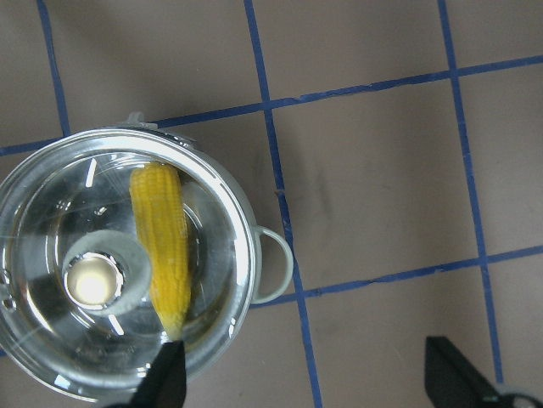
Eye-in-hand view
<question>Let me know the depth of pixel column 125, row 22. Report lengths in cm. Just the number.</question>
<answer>45.8</answer>
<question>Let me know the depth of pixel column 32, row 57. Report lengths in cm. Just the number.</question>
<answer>45.5</answer>
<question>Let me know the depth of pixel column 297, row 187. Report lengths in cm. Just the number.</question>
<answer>47.8</answer>
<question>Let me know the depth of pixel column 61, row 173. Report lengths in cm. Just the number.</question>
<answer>35.0</answer>
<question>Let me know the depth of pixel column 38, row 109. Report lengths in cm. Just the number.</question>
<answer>45.9</answer>
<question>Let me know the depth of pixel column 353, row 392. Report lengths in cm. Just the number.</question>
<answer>49.3</answer>
